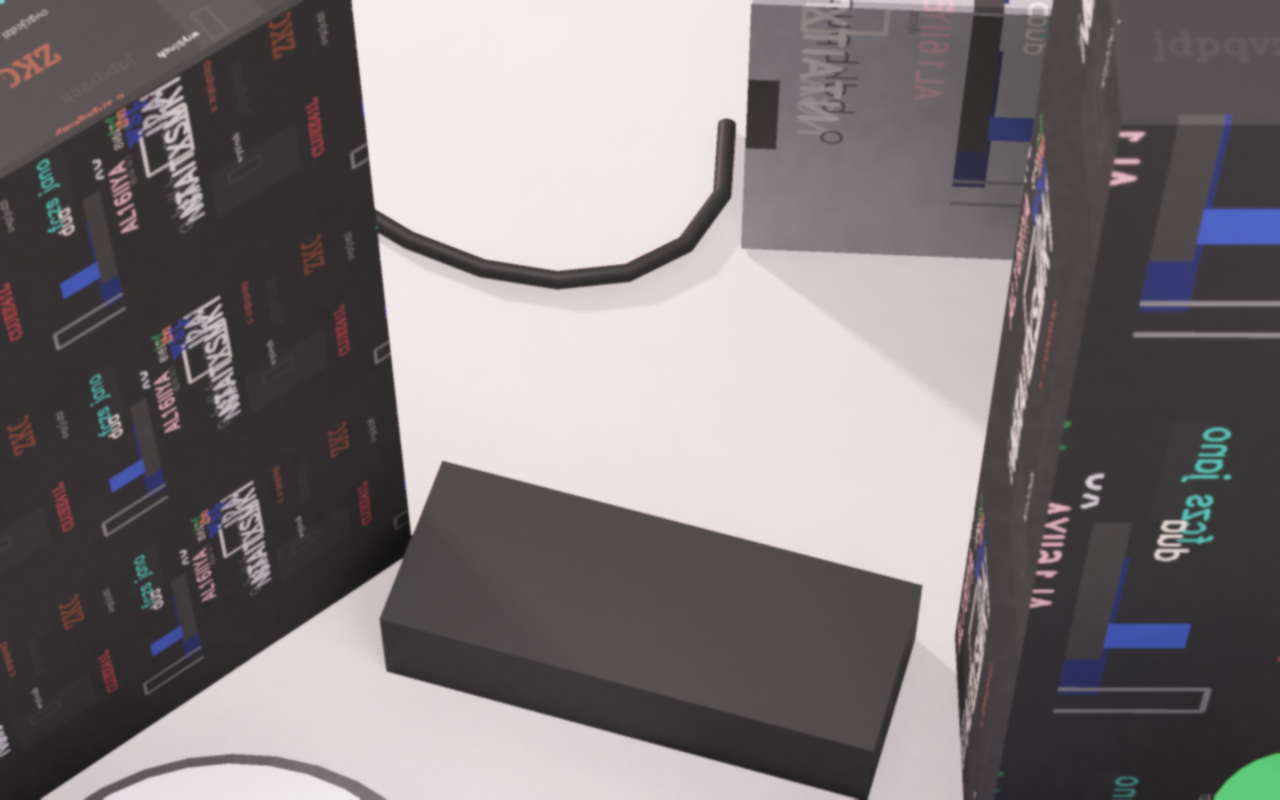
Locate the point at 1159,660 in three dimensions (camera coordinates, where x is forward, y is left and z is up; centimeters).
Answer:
(51.1, -7.7, -3.9)

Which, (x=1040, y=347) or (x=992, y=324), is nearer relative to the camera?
(x=1040, y=347)

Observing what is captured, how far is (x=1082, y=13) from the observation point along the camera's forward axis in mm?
438

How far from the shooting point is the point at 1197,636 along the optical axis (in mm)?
504

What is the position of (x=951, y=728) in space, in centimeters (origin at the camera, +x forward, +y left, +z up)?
(61.1, -5.6, -5.9)

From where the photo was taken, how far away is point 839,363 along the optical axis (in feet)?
2.145

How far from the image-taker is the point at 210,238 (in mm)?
517

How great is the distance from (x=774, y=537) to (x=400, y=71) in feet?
0.433

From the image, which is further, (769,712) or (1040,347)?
(769,712)

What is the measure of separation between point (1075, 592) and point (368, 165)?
0.129m

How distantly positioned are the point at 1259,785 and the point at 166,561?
0.198 metres

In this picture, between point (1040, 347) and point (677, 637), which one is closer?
point (1040, 347)

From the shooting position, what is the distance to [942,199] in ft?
2.135

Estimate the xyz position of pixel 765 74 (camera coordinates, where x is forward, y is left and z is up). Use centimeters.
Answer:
(62.2, -2.3, 5.9)

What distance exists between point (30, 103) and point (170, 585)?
125mm

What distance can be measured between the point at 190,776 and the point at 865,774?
11.7 centimetres

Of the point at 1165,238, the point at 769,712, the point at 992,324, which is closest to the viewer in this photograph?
the point at 1165,238

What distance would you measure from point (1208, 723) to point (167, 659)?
18.4cm

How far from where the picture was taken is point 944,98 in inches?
24.60

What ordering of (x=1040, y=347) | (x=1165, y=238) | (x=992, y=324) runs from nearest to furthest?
(x=1165, y=238), (x=1040, y=347), (x=992, y=324)

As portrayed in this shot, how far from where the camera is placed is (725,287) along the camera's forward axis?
2.177 ft

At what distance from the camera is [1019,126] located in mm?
631

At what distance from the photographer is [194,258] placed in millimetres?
518
